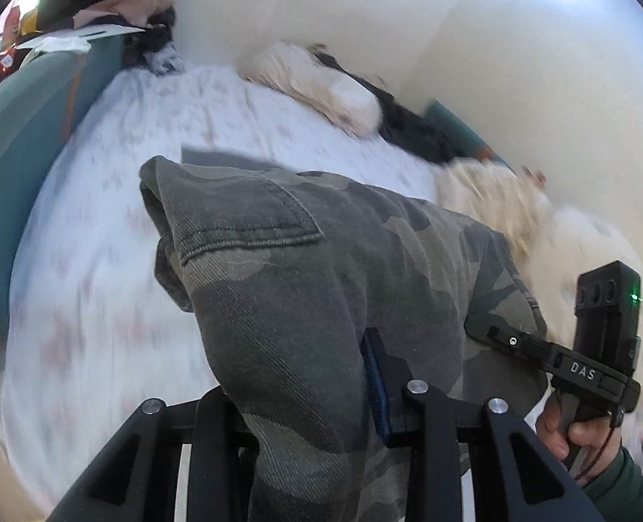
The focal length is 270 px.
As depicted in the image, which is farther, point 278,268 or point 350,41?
point 350,41

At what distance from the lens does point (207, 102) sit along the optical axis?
26.28 inches

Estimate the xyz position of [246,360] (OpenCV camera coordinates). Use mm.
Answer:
(-22, 29, 75)

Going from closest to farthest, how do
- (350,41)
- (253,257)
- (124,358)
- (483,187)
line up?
(253,257)
(124,358)
(483,187)
(350,41)

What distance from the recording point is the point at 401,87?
143.0 centimetres

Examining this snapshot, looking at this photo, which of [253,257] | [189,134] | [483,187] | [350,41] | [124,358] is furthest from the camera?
[350,41]

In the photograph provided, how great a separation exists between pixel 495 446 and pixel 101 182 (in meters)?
0.530

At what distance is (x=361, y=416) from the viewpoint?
7.7 centimetres

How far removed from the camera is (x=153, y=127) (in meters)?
0.494

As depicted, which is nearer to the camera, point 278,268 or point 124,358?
point 278,268

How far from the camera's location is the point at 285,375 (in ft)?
0.246

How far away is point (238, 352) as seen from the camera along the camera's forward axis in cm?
7.6

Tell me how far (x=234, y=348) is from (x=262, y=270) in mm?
27

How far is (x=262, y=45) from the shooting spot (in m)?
0.969

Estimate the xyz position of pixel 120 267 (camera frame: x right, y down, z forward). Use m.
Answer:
(-0.254, 0.007, 0.278)

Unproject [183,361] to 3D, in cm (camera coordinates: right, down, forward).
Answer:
(-15.3, 11.0, 26.1)

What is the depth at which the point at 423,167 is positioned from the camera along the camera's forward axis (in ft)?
3.125

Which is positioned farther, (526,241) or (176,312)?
(526,241)

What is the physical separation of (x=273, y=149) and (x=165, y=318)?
0.484 metres

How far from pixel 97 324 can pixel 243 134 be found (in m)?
0.552

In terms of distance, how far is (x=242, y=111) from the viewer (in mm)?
701

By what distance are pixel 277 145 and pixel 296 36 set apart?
0.878 metres

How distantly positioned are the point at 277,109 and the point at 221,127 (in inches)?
10.68
